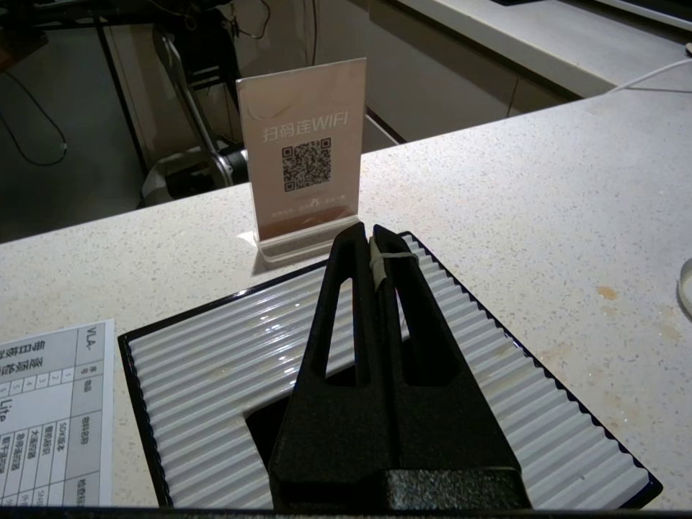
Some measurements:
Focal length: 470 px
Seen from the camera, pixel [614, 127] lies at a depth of 61.3cm.
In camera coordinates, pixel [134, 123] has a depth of 156.3cm.
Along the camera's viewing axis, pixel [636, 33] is 85.8cm out.
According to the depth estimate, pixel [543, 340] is 36.7cm from the camera.
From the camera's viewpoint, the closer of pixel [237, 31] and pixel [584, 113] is pixel [584, 113].
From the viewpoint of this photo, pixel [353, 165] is 41.4cm away.
